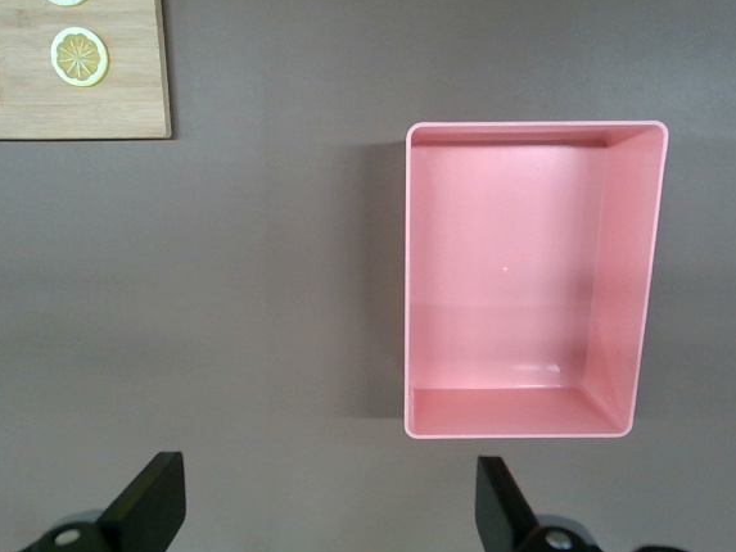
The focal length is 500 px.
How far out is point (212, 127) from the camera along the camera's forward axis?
553mm

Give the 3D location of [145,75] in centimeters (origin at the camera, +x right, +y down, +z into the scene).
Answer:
(-23.6, -21.4, 52.8)

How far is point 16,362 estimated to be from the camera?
61.6 centimetres

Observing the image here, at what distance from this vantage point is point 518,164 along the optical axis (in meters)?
0.555

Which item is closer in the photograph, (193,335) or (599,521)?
(193,335)

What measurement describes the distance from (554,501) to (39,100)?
0.783 meters

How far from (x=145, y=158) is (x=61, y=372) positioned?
294 millimetres

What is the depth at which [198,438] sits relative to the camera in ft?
2.085

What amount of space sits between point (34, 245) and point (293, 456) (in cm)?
40.6

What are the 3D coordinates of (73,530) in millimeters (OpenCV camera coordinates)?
(-64, 56, 107)

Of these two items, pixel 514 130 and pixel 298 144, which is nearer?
pixel 514 130

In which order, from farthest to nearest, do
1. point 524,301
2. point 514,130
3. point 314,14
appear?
point 524,301, point 314,14, point 514,130

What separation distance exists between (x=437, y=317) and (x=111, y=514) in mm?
501

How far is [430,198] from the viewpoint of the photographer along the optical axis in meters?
0.564

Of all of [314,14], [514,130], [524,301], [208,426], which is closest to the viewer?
[514,130]

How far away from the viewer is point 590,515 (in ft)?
2.136

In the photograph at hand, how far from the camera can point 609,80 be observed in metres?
0.536

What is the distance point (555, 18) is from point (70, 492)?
32.71 inches

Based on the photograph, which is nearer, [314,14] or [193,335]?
[314,14]

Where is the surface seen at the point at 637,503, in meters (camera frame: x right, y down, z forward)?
(0.357, 0.302, 0.646)

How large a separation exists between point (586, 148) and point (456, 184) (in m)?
0.148

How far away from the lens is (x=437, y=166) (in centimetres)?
55.6

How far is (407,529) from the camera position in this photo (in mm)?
661
